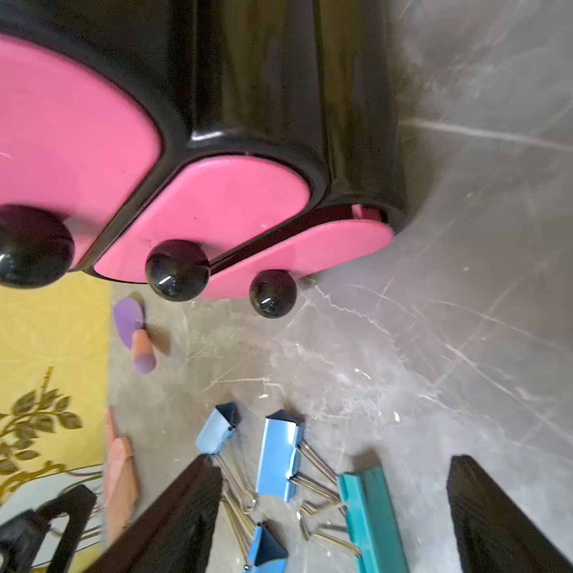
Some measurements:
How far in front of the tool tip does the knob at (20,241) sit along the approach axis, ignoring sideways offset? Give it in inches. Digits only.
1.8
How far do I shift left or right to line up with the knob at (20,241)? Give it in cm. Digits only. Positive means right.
-11.0
